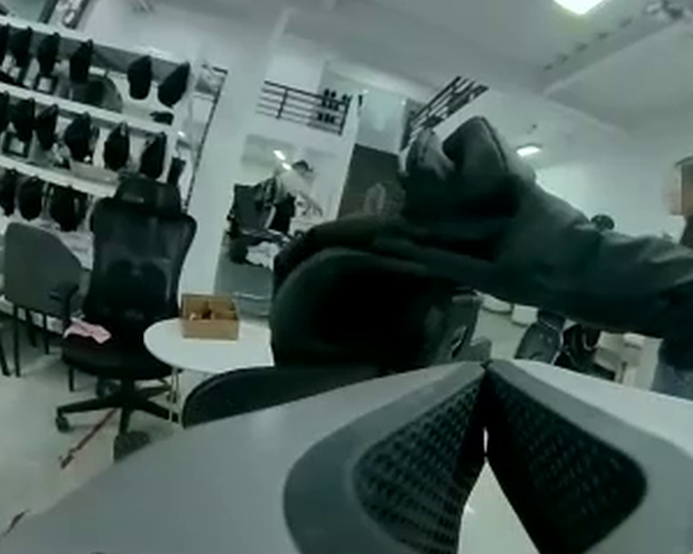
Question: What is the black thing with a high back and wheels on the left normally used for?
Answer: It is normally used for sitting on, such as at a desk.

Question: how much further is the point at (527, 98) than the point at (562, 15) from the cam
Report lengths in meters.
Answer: 1.04 m.

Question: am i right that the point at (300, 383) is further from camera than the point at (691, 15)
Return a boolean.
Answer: False

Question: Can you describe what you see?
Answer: A dark-sleeved arm reaches over a large dark object beyond my gripper's two textured fingers, in a bright room with office chairs, a cardboard box on a white table and shelves of dark items.

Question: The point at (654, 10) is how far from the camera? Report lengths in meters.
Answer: 0.92 m.

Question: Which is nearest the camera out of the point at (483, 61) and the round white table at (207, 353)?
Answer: The round white table at (207, 353).

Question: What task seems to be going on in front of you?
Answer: Handling a dark, soft-looking item

